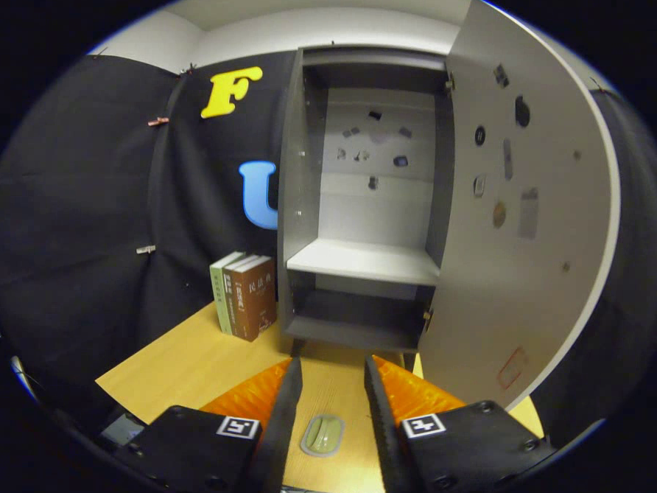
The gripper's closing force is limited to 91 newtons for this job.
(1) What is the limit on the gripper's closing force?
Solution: The closing force is limited to 91 newtons.
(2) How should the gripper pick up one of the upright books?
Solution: Grip it firmly across its spine and covers, and keep it upright so the books beside it don't topple.
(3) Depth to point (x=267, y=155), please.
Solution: 756 mm from the camera.
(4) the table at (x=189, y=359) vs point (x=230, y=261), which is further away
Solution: That would be point (x=230, y=261).
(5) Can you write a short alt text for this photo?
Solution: A wide-angle view from above a gripper shows an open grey cabinet with an empty white shelf, in front of a black curtain.
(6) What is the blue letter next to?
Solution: The blue letter hangs on the dark curtain just to the left of the open cabinet.
